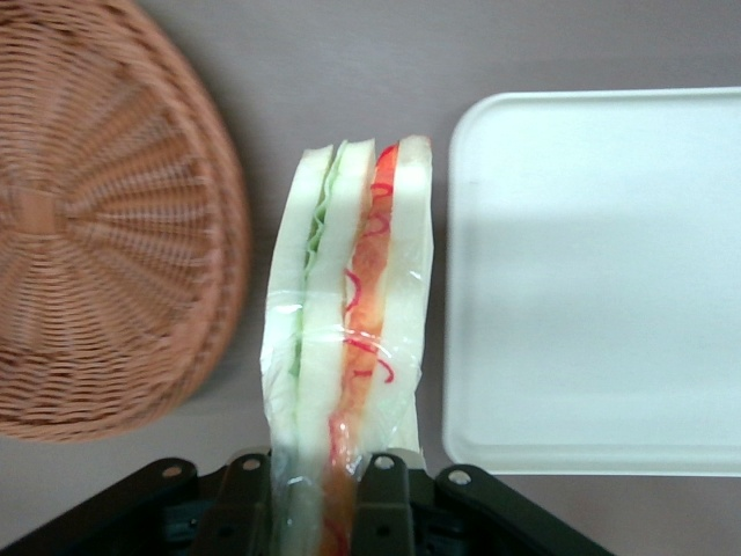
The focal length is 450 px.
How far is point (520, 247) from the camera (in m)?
0.296
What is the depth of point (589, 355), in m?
0.316
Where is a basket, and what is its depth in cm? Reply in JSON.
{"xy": [104, 231], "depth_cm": 29.0}
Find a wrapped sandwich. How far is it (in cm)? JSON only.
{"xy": [353, 336], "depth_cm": 12.4}
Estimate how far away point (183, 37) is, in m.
0.269
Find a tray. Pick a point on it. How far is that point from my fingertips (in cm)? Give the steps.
Where the fingertips would meet: pixel (340, 427), depth ≈ 16.3 cm
Tray: pixel (602, 291), depth ≈ 30.2 cm
Forward = object depth - fingertip depth = 30.2 - 16.3 = 13.9 cm
Right of the fingertips ≈ 16.7 cm
Down from the fingertips ≈ -4.7 cm
Total distance = √(forward² + right² + down²) = √(13.9² + 16.7² + (-4.7)²) = 22.2 cm
